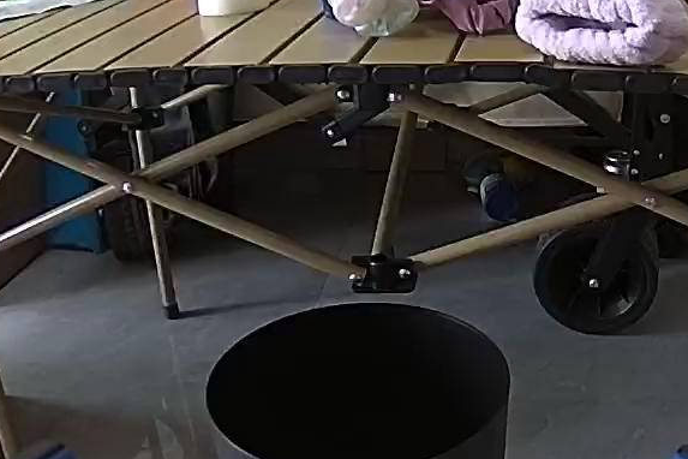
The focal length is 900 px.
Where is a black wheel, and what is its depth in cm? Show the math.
Position in the image: (582, 304)
Edge pixels: (533, 279), (658, 279)
Size in pixels = 658 - 533 = 125 px
Actual size ~ 16.4 cm
Depth = focal length * actual size / size in pixels = 900 * 16.4 / 125 = 118.1 cm
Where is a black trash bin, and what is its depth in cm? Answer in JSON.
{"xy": [362, 423], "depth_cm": 75.7}
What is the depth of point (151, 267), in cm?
142.6
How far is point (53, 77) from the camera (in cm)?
59.0
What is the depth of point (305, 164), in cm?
182.2
